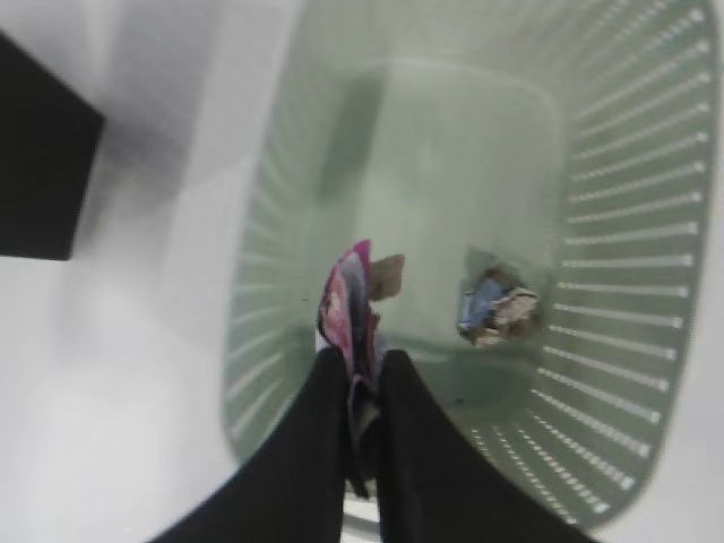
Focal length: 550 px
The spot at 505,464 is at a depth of twenty-three centimetres.
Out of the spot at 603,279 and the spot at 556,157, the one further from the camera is the spot at 556,157.
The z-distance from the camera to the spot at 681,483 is twenty-eight centimetres.
